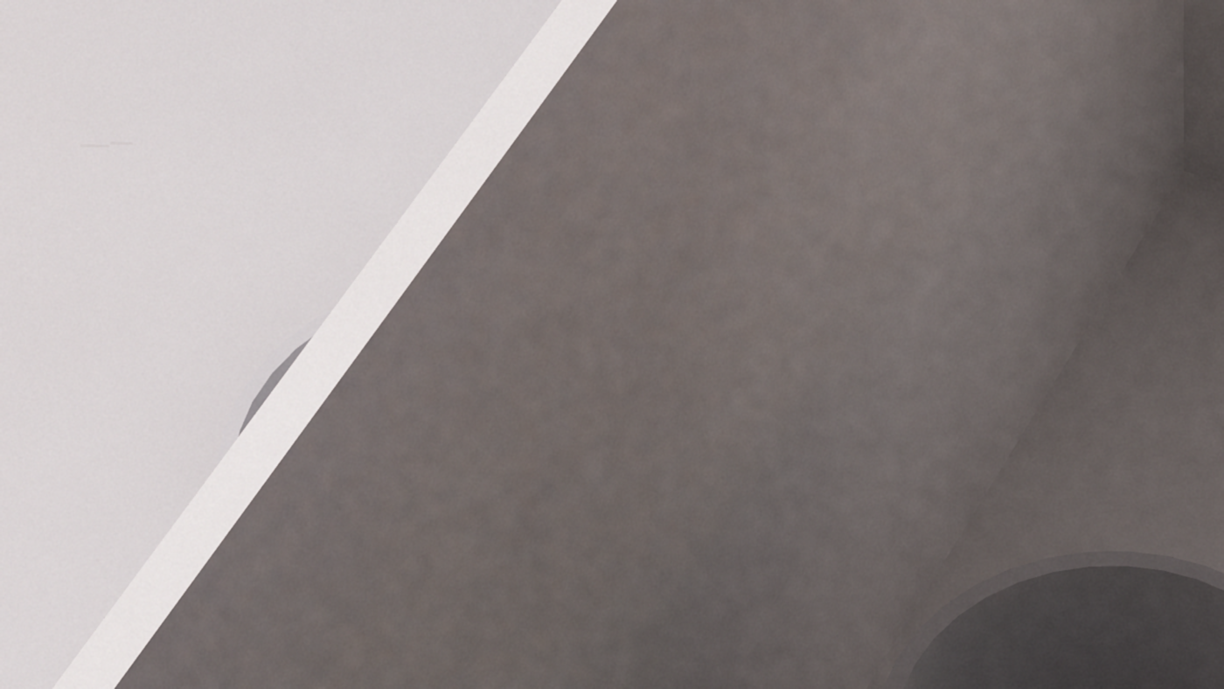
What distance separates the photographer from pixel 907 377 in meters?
0.850

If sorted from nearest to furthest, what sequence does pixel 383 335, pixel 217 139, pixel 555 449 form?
pixel 383 335 < pixel 555 449 < pixel 217 139

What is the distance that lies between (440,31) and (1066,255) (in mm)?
159

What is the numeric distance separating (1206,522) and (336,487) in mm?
283

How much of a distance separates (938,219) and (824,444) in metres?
0.046

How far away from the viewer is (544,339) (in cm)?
70.4

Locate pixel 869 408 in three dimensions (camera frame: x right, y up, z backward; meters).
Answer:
(0.043, -0.011, -0.837)

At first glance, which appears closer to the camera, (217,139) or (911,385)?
(911,385)

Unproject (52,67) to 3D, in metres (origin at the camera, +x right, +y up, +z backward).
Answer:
(-0.112, 0.056, -1.009)

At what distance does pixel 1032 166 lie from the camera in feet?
2.872

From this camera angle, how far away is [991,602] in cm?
77.8

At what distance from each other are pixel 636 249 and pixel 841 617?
0.151 m

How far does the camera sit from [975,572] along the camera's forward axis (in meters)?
0.897

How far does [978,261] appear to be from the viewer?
0.865 meters

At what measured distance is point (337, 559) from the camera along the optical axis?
66.4 cm

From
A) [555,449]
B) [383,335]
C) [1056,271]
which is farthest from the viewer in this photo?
[1056,271]

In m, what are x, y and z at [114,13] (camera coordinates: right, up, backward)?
(-0.101, 0.067, -1.018)

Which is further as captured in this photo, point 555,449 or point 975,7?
point 975,7

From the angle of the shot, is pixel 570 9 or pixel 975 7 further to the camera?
pixel 975 7

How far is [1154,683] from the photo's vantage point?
31.44 inches

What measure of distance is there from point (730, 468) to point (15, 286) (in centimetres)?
22.8

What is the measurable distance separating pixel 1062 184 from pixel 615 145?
8.06 inches

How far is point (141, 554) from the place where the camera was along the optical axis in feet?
3.021
